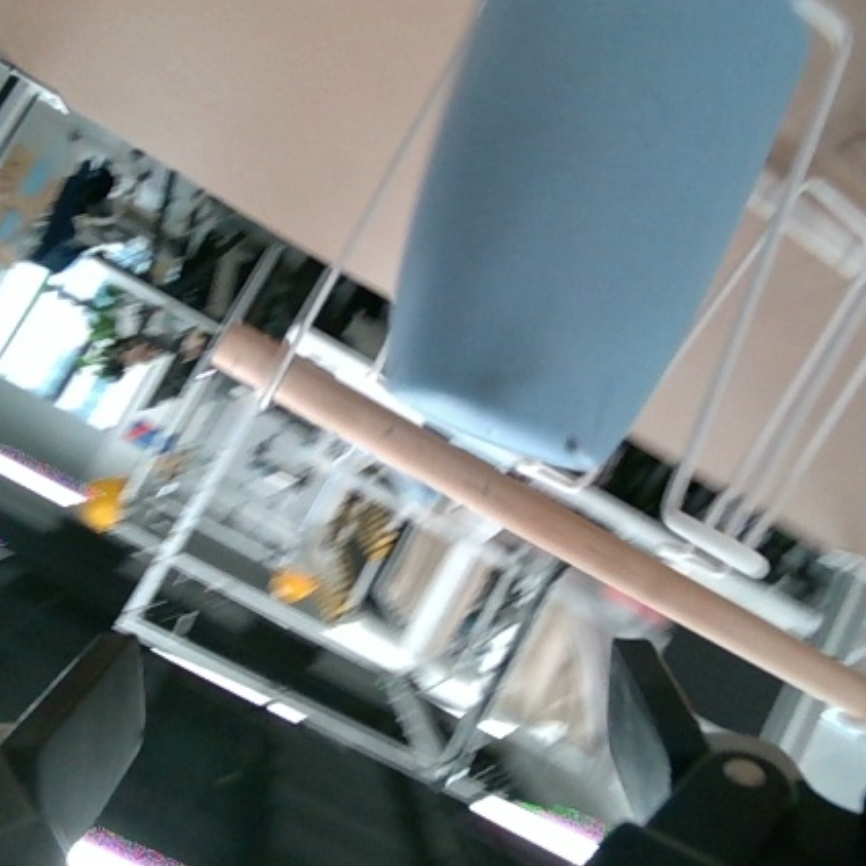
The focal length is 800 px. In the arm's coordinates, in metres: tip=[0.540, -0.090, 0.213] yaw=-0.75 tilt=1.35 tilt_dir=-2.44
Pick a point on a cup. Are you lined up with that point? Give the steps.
Cup: at (604, 191)
Spot straight below the gripper: above the image
Gap right in the image ≈ -0.007 m
Gap up in the image ≈ 0.028 m (as if seen from straight overhead; perspective puts the point's pixel below the landing spot)
Image right, in the arm's axes = (cos(yaw), sin(yaw)) = (cos(-0.75), sin(-0.75)) = (0.732, -0.682)
Image up, in the arm's axes = (-sin(yaw), cos(yaw)) = (0.682, 0.732)
Move = gap right · image right + gap up · image up = -0.007 · (0.732, -0.682) + 0.028 · (0.682, 0.732) = (0.014, 0.025) m
Target = tip + move = (0.540, -0.090) + (0.014, 0.025) = (0.554, -0.065) m
Distance to move = √(0.014² + 0.025²) = 0.029 m
Lined up (within 0.02 m)? 0.029 ≥ 0.02, so no
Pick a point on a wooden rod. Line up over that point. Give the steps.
Wooden rod: at (583, 530)
Spot straight below the gripper: above the image
Gap right in the image ≈ 0.035 m
Gap up in the image ≈ -0.062 m
Image right, in the arm's axes = (cos(yaw), sin(yaw)) = (cos(-0.75), sin(-0.75)) = (0.732, -0.682)
Image up, in the arm's axes = (-sin(yaw), cos(yaw)) = (0.682, 0.732)
Move = gap right · image right + gap up · image up = 0.035 · (0.732, -0.682) + (-0.062) · (0.682, 0.732) = (-0.017, -0.069) m
Target = tip + move = (0.540, -0.090) + (-0.017, -0.069) = (0.523, -0.159) m
Distance to move = √((-0.017)² + (-0.069)²) = 0.071 m
Lined up already (within 0.02 m)? 0.071 ≥ 0.02, so no
